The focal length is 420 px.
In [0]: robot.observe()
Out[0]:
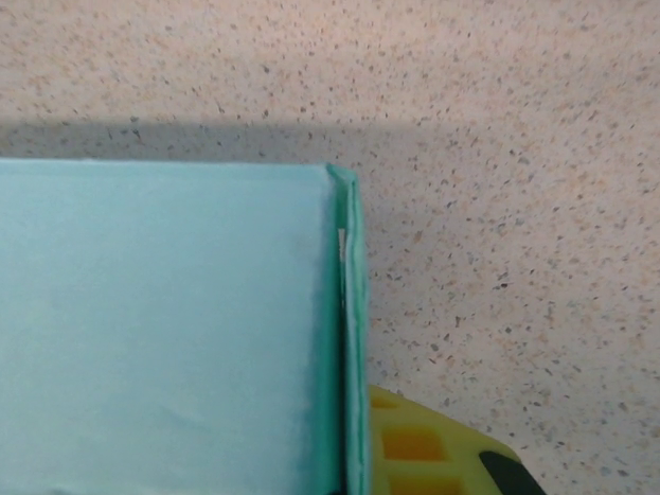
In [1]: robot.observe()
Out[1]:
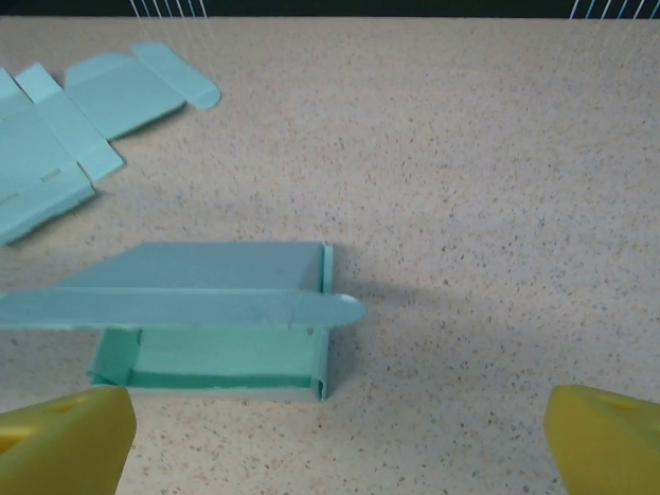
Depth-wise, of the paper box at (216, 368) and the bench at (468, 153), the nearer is the paper box.
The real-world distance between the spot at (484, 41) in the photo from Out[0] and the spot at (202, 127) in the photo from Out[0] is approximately seventeen centimetres.
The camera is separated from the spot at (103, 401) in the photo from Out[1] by eight centimetres.
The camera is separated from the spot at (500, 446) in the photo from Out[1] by twenty-five centimetres.
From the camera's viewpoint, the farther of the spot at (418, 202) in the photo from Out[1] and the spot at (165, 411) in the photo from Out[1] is the spot at (418, 202) in the photo from Out[1].
